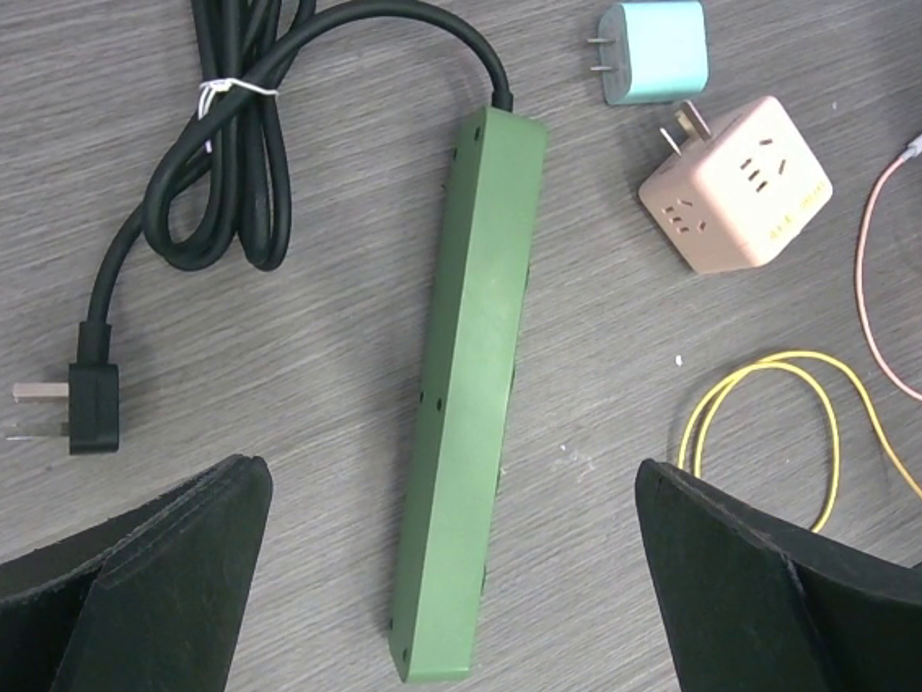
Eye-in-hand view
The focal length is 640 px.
**If the camera image were accidentally flipped horizontally once, which side of the gripper would the light-blue plug be on, left or right?**
left

**In a mirrored, selfie-style preview of this shot, which way from the green power strip is the light-blue plug: left or right?**
left

**If the picture were flipped upside down, would the green power strip be below the light-blue plug?**
no

